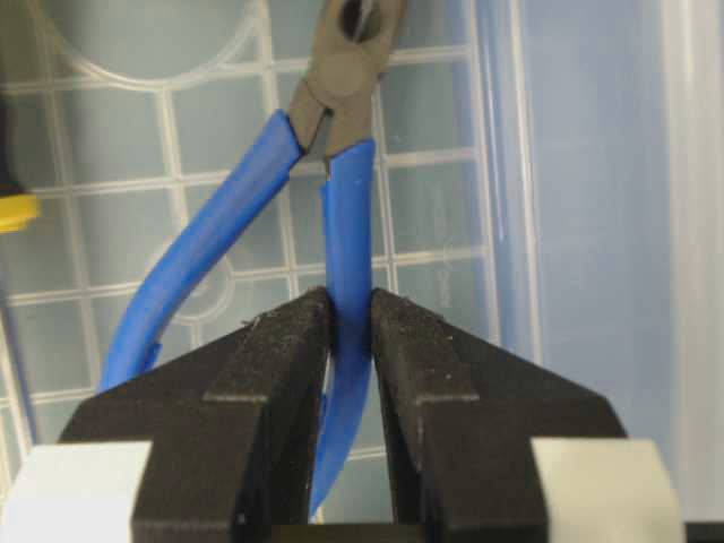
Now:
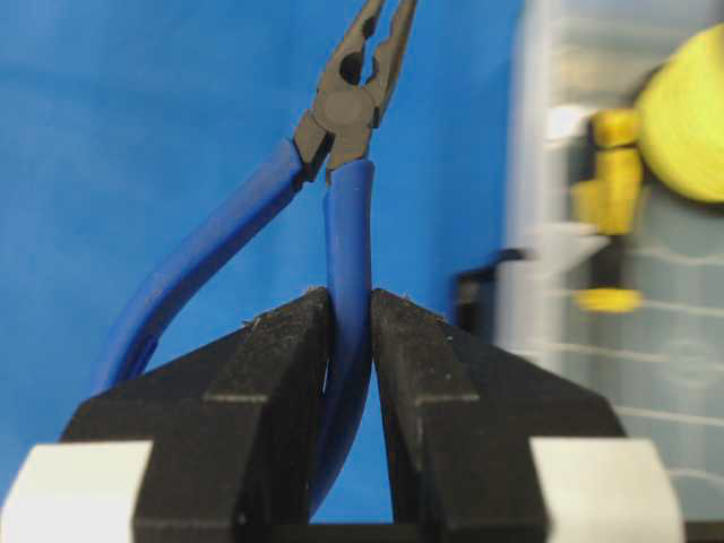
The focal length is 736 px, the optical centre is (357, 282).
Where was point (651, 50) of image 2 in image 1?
out of view
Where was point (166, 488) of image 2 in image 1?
on the gripper
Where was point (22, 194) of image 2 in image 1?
out of view
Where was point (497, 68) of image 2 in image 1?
out of view
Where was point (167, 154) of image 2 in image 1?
out of view
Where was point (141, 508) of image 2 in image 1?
on the gripper
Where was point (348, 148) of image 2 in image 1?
moved
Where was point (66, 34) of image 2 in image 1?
out of view
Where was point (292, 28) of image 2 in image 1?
out of view
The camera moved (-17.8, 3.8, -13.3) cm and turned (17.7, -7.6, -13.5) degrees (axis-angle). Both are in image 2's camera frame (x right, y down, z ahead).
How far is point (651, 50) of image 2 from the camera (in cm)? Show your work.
Match in image 1: out of view, so can't triangulate
Depth by eye ≈ 34.9 cm
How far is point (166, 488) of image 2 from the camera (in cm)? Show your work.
Match in image 1: it moves with the camera, so can't triangulate
Depth by eye ≈ 7.3 cm
